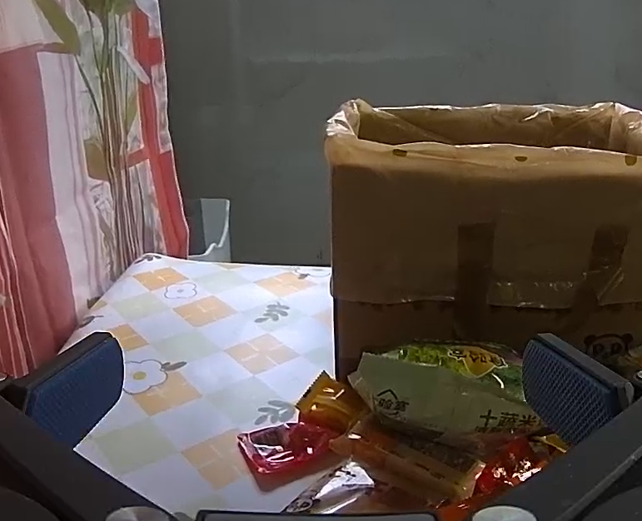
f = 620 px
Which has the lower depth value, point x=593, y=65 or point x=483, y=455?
point x=483, y=455
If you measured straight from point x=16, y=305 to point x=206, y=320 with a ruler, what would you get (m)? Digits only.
0.206
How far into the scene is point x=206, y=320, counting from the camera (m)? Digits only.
0.675
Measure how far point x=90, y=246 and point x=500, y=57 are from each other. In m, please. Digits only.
1.286
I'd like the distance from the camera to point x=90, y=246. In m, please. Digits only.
0.749
